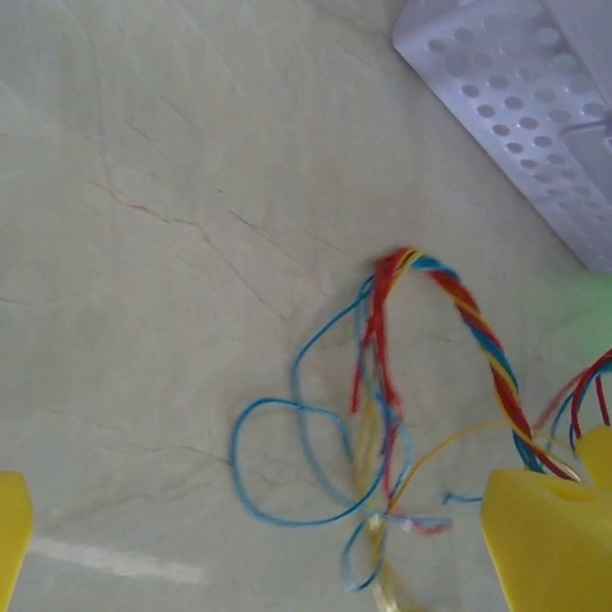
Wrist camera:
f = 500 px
The z-distance from the camera to the white basket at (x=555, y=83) is 0.21 meters.
The planar move that aligns the end effector with the white basket is 0.13 meters right and 0.07 meters up.
